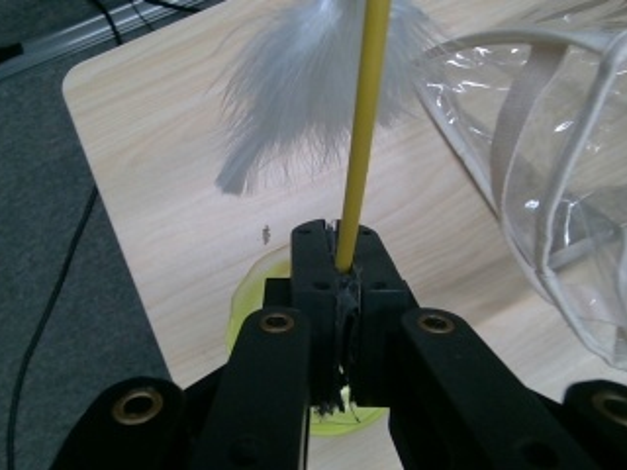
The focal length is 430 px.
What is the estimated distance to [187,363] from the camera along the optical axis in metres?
0.32

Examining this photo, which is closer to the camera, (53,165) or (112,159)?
(112,159)

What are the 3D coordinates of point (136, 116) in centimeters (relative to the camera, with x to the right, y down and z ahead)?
(-15.5, -10.3, 36.3)

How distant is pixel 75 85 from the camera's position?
369 millimetres

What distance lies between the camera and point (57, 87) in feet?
3.42

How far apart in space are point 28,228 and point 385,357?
1114mm

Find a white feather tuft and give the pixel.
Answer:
(300,96)

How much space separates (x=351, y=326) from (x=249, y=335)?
2.6 cm

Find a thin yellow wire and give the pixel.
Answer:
(363, 126)

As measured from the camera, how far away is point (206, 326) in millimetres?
325

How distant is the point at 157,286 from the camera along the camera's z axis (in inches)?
13.05

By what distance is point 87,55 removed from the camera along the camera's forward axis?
3.487 ft

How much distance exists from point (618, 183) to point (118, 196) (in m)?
0.41

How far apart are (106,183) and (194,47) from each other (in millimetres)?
145

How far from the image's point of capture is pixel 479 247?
342 millimetres

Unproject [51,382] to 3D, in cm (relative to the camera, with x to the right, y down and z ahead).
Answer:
(-57.2, 32.4, 89.7)

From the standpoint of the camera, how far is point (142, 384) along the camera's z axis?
6.1 centimetres

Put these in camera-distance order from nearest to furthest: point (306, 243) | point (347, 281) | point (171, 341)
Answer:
1. point (347, 281)
2. point (306, 243)
3. point (171, 341)

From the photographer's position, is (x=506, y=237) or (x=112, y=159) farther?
(x=112, y=159)
